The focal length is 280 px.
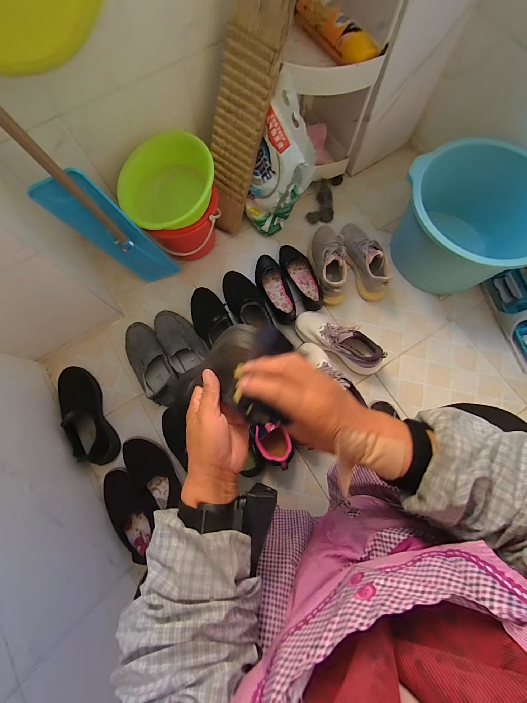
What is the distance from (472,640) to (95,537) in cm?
70.4

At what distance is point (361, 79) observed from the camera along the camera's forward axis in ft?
2.12

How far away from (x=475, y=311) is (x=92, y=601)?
1.15 meters

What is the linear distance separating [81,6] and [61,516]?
2.730 ft

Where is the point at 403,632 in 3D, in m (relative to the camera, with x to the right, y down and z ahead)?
(0.106, 0.213, 0.212)

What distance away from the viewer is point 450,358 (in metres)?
0.80

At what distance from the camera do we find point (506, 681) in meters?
0.16

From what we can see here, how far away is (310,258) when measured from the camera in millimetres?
873

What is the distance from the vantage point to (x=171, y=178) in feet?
2.35

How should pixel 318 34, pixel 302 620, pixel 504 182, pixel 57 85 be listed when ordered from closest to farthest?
pixel 302 620, pixel 57 85, pixel 318 34, pixel 504 182

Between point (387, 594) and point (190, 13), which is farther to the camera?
point (190, 13)

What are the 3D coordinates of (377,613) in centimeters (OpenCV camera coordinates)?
(7.7, 17.6, 18.9)

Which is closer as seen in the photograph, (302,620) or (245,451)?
(302,620)

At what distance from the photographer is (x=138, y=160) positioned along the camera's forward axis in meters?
0.69

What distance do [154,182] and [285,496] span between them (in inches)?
34.31

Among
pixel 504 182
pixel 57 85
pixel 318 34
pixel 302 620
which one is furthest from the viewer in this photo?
pixel 504 182

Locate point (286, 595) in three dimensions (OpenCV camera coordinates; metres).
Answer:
(0.029, 0.302, 0.347)

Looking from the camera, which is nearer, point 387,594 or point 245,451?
point 387,594

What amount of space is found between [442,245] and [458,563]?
686 millimetres

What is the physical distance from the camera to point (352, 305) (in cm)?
86.1

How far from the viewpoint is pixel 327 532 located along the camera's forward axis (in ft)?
1.31

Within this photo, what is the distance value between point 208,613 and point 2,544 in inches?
16.63

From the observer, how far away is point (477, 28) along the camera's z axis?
0.78m
